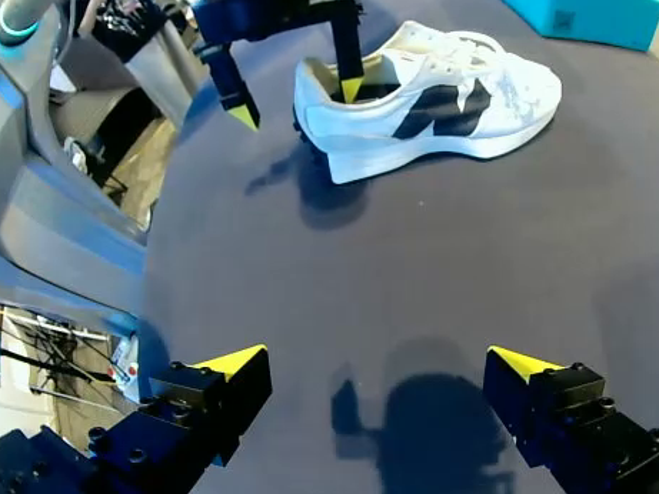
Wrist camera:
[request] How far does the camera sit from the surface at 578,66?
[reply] 27.4 centimetres
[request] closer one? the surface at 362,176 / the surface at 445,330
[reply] the surface at 445,330
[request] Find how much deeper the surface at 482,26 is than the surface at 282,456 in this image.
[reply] 13.8 centimetres
